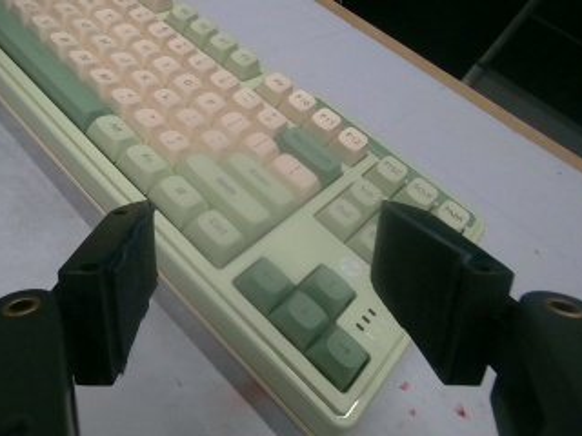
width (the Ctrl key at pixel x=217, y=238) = 0.9in.
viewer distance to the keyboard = 8.1in.
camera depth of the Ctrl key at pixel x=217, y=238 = 6.3in.
